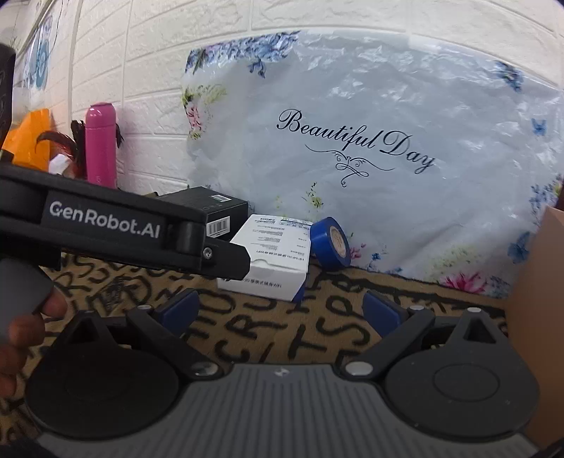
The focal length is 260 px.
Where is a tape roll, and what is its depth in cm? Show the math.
Location: (331, 243)
Edge pixels: (320, 220), (336, 269)
Span in pixels = sqrt((336 - 320)^2 + (269 - 220)^2) = 52 px
Physical span ≈ 5.3 cm
Depth = focal length * physical span / span in pixels = 260 * 5.3 / 52 = 26.5 cm
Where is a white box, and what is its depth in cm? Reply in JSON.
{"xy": [271, 261], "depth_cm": 21.5}
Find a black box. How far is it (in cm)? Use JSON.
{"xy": [219, 213], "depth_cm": 29.4}
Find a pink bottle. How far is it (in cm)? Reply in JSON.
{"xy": [100, 144], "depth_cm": 37.7}
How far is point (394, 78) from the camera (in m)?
0.203
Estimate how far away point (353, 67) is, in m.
0.217
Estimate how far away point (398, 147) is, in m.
0.230
